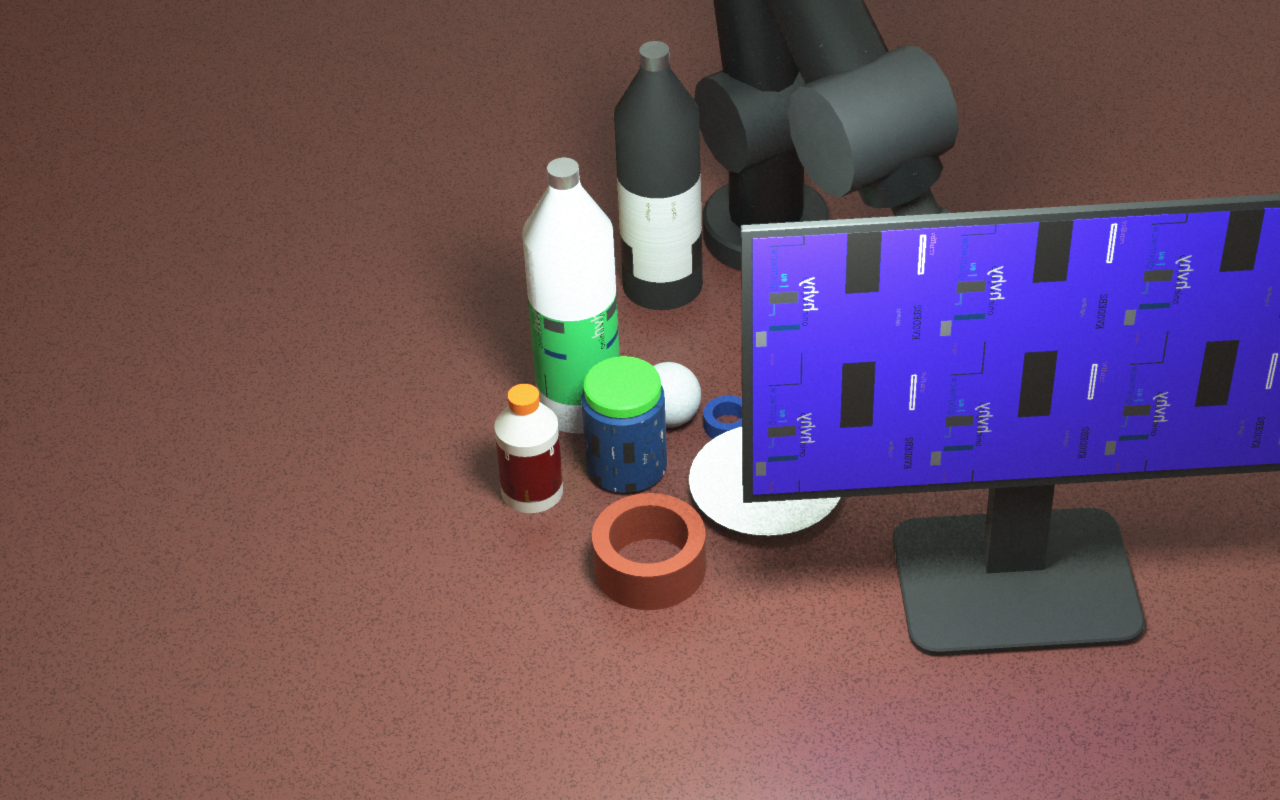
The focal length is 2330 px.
Work out how far the jar at (624,424) is from the camera's viewpoint. -> 7.4 ft
How far does the spot at (1088,582) lie from the point of view of this shot? -> 7.2 ft
Please report the distance between the lens and the monitor at (1011,390). -> 6.7 ft
Checking: how far is the bottle at (659,185) from my camera right now? -> 7.9 ft
In this image, is the spot at (152,753) over 10 ft away from the camera? Yes or no? -> No
Of the spot at (1062,523) and the spot at (299,46), which one is farther from the camera? -> The spot at (299,46)
Compute the depth of the spot at (728,379) in camera coordinates. -> 8.0 ft
please estimate depth for the spot at (874,434) -> 6.8 ft
